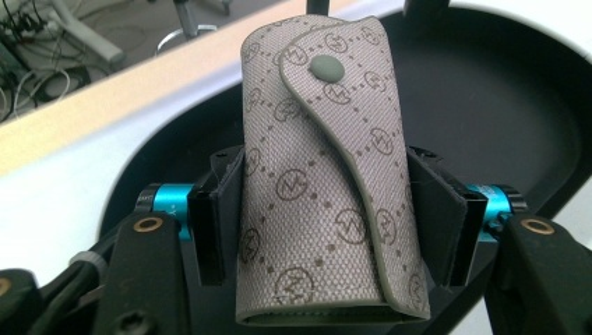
* **more remote of the grey woven fabric key pouch at (324, 175) and the point at (104, 76):** the point at (104, 76)
* **the black oval metal tray at (503, 105) camera depth:** 20.9 cm
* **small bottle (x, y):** not in this picture
